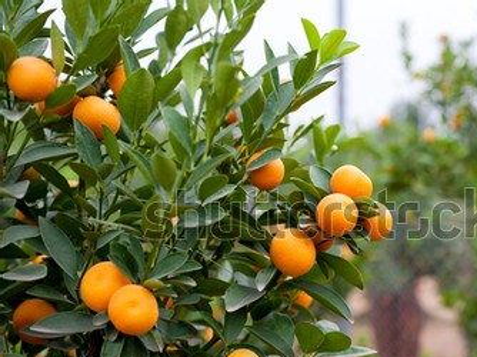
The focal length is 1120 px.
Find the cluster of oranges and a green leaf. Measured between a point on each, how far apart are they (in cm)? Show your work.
Cluster of oranges: at (327, 217), depth ~ 88.5 cm
Green leaf: at (63, 324), depth ~ 87.4 cm
Offset in the image plane ~ 22.3 cm
Depth offset = 88.5 - 87.4 = 1.1 cm
Distance = sqrt(offset in the image plane**2 + depth offset**2) = sqrt(22.3**2 + 1.1**2) = 22.3 cm
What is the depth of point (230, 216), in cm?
90.2
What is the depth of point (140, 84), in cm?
86.9
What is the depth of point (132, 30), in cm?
93.0
